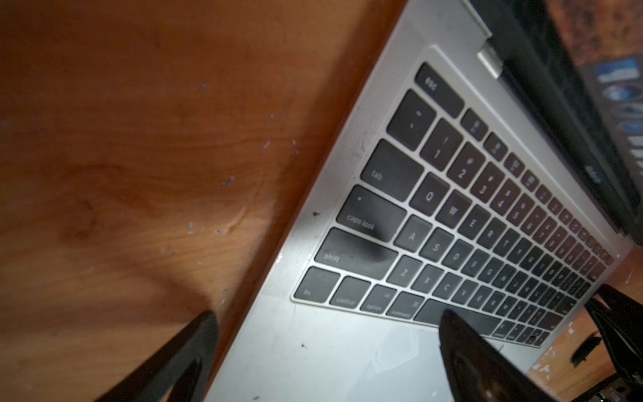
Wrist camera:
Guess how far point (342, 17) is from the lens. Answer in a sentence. The estimated depth of point (342, 17) from the camera is 7.3 cm.
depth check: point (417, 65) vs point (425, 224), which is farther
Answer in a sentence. Of the pair point (417, 65) and point (425, 224), the one farther out is point (425, 224).
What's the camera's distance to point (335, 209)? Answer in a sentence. Point (335, 209) has a depth from the camera of 9.2 cm.
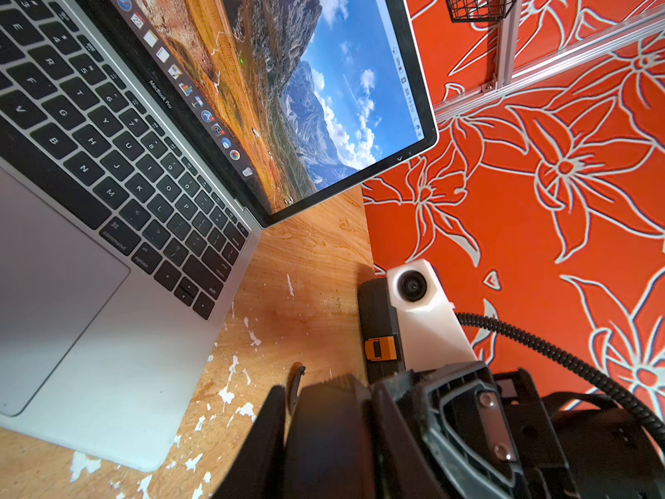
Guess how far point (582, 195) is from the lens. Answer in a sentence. The estimated depth of point (582, 195) from the camera is 61.6 cm.
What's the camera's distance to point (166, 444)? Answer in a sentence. Point (166, 444) has a depth from the camera of 18.2 cm.
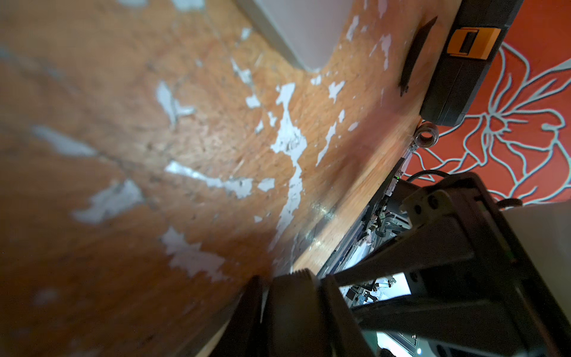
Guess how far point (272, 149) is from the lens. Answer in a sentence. The estimated depth of point (272, 149) from the camera is 6.9 cm.
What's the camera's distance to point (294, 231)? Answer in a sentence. Point (294, 231) has a depth from the camera of 11.1 cm.
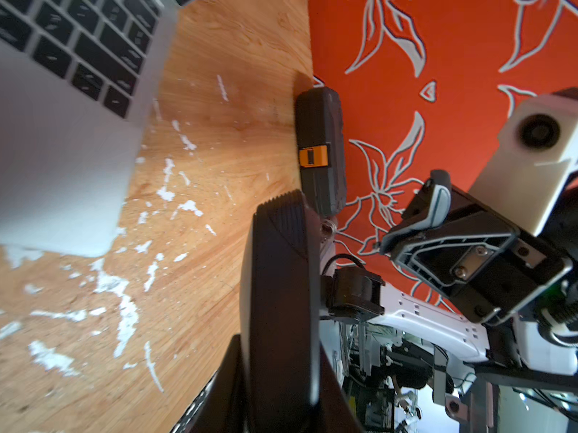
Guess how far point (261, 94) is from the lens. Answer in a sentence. The estimated depth of point (261, 94) from the camera is 36.7 cm.
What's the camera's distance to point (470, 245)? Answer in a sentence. Point (470, 245) has a depth from the camera of 18.0 cm.
